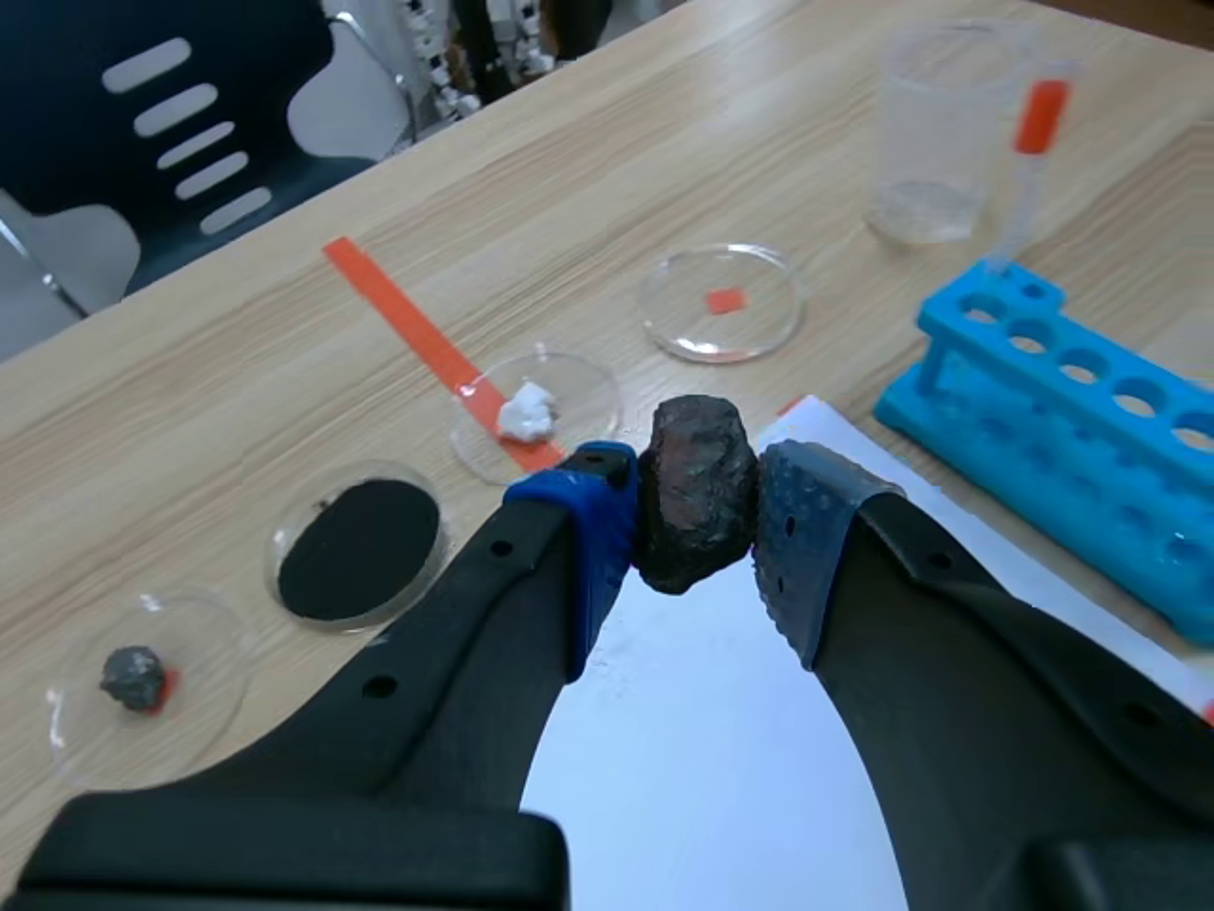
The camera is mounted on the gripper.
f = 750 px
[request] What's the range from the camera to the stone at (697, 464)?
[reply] 0.119 meters
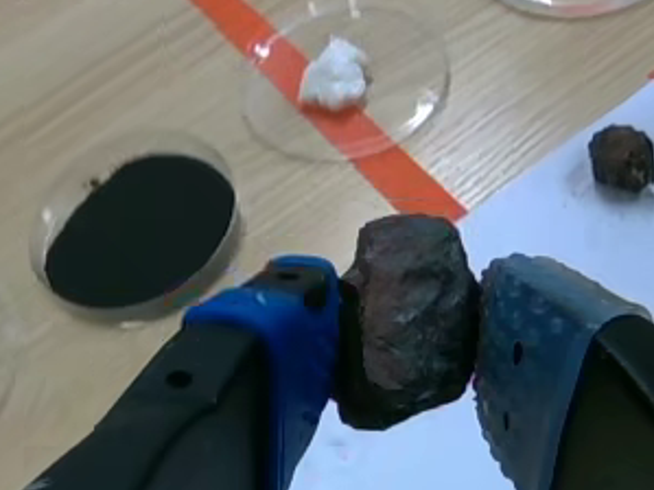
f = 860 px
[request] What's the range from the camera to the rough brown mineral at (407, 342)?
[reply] 0.123 meters
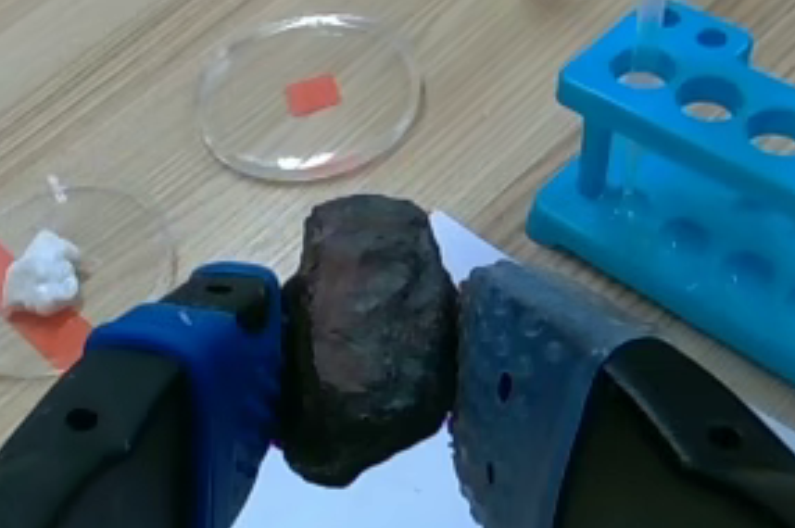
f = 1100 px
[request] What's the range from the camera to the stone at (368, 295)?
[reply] 0.119 meters
